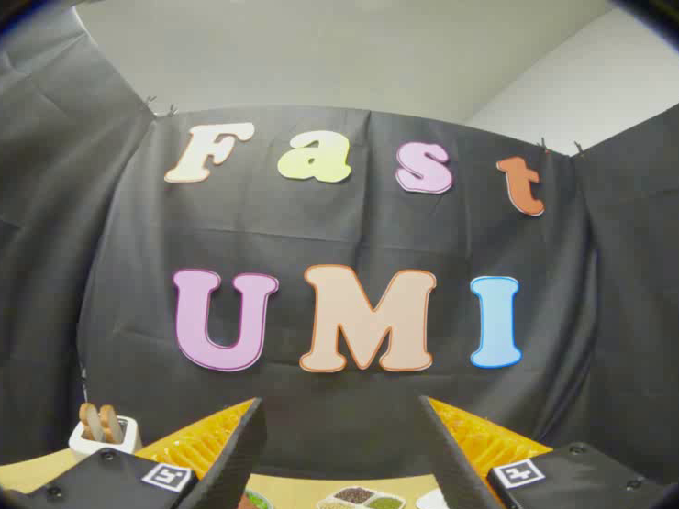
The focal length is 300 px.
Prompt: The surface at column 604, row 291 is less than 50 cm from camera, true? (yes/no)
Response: No

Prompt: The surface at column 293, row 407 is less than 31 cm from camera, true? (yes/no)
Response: No

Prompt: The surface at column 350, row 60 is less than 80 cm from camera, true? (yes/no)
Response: No

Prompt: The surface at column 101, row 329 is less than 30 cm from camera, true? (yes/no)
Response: No

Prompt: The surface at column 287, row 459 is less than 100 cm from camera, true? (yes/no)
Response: Yes

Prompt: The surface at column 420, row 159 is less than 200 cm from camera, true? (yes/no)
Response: Yes

